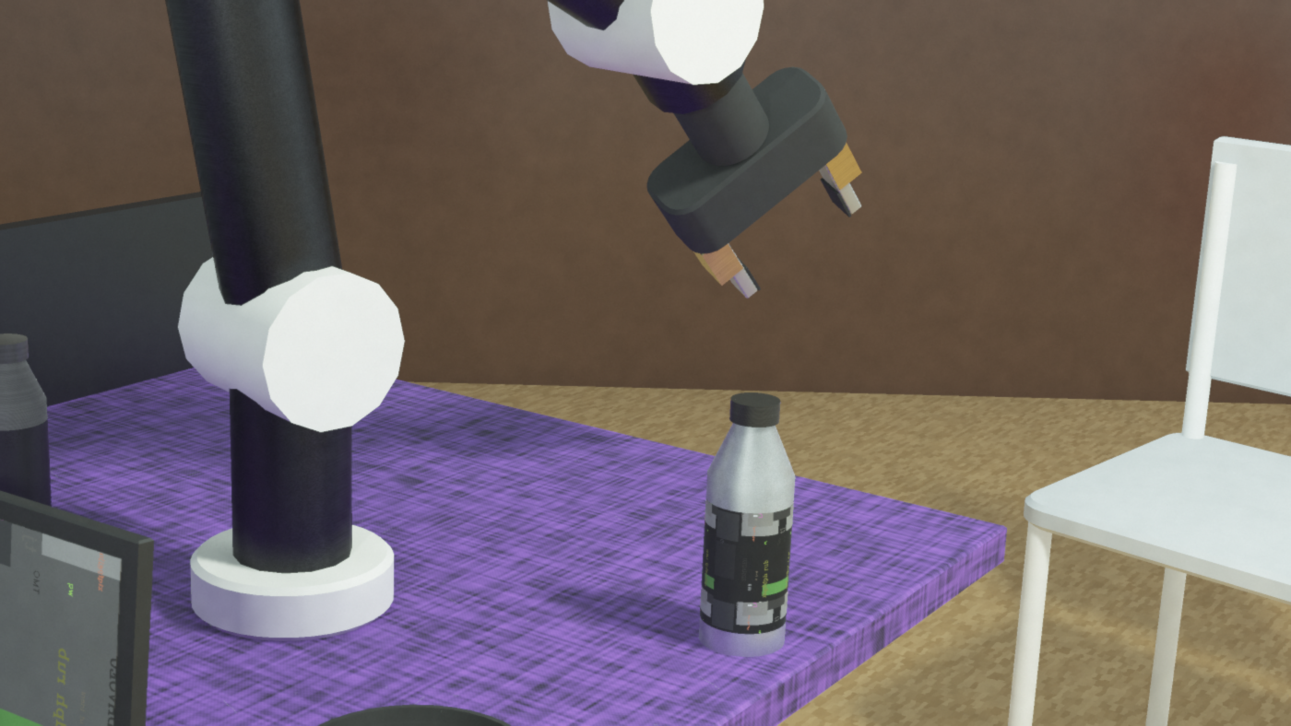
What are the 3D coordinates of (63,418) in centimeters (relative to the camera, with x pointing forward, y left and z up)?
(151.3, 48.3, -4.6)

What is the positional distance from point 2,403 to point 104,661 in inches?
21.12

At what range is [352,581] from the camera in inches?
43.85

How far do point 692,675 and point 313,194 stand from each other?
0.360 metres

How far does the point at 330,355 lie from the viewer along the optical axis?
1.076m

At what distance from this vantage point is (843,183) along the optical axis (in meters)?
1.358

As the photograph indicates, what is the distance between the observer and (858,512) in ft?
4.491

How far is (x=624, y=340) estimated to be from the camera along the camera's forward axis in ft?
13.539

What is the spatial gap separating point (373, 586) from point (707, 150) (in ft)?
1.257

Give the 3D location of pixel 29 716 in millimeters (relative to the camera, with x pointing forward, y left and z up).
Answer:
(752, 254, -146)

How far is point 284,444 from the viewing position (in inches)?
43.13

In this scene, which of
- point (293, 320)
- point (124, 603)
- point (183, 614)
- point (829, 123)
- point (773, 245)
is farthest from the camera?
point (773, 245)

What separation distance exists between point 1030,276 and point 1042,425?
357 mm

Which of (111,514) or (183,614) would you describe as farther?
(111,514)

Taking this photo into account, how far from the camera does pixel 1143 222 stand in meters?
4.111

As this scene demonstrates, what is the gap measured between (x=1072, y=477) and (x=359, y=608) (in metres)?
1.281

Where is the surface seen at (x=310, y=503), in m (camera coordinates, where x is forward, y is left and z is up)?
(1.110, 0.204, -0.086)

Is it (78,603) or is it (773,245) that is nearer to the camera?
(78,603)

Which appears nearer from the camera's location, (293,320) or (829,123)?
(293,320)

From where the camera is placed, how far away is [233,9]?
1.007 meters

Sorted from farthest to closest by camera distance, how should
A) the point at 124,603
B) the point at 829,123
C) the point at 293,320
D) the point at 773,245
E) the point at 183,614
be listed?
1. the point at 773,245
2. the point at 829,123
3. the point at 183,614
4. the point at 293,320
5. the point at 124,603

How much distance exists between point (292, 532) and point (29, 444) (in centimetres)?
23.2

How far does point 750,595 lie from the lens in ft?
3.608
